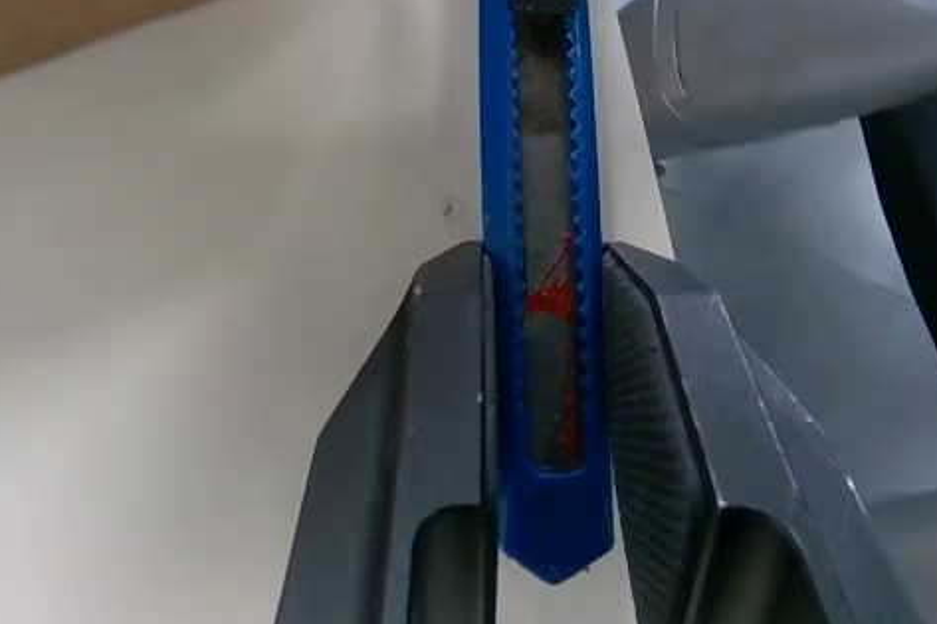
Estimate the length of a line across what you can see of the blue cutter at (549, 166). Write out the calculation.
Physical size ≈ 1.5 cm
Endpoints: (482, 169), (599, 165)
Apparent size = sqrt((599 - 482)^2 + (169 - 165)^2) = 117 px
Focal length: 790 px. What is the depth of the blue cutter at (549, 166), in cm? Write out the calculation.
Distance = focal length * physical size / apparent size = 790 * 1.5 / 117 = 10.1 cm
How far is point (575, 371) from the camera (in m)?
0.092
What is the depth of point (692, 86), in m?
0.354
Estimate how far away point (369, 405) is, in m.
0.069
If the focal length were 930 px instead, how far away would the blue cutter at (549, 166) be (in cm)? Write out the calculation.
Distance = focal length * physical size / apparent size = 930 * 1.5 / 117 = 11.9 cm
